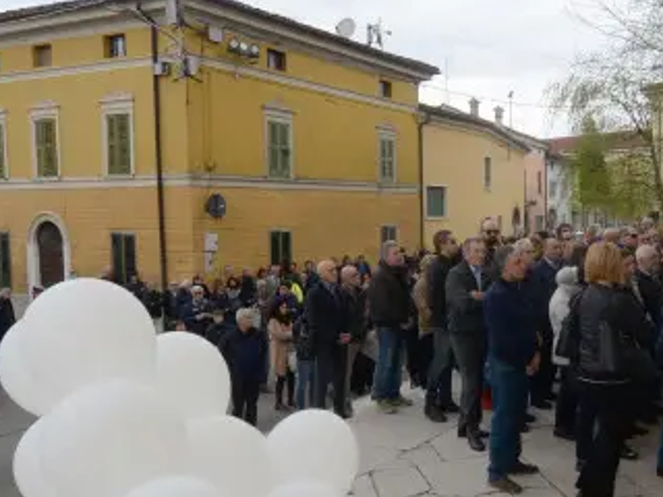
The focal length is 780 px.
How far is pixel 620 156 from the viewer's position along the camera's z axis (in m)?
18.9

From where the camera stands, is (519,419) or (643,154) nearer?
(519,419)

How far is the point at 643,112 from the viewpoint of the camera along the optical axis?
16.7m

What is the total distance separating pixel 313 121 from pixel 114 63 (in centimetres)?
569

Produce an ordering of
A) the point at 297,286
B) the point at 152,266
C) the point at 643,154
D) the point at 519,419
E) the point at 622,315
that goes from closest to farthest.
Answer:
the point at 622,315
the point at 519,419
the point at 297,286
the point at 643,154
the point at 152,266

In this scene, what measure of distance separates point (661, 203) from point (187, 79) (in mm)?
11976

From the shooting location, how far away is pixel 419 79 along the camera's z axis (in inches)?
1090

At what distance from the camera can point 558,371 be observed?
7193 millimetres

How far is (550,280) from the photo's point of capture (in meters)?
7.19

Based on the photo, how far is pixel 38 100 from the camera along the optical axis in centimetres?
2304

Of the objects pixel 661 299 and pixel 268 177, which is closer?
pixel 661 299

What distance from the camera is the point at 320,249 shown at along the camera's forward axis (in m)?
24.2

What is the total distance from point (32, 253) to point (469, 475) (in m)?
20.2

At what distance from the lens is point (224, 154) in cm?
2112

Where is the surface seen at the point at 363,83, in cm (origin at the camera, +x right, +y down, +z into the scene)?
(119, -539, 2560)

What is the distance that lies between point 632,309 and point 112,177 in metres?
19.0

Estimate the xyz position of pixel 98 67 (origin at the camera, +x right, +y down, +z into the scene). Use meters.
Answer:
(-5.93, -4.77, 21.77)

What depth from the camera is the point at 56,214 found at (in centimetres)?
2289

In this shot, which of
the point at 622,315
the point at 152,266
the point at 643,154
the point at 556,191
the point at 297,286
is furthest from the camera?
the point at 556,191

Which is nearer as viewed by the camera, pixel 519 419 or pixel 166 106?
pixel 519 419

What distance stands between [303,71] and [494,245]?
619 inches

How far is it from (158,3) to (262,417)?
45.7 ft

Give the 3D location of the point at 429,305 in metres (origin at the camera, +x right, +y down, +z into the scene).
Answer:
(0.98, 0.55, 7.44)
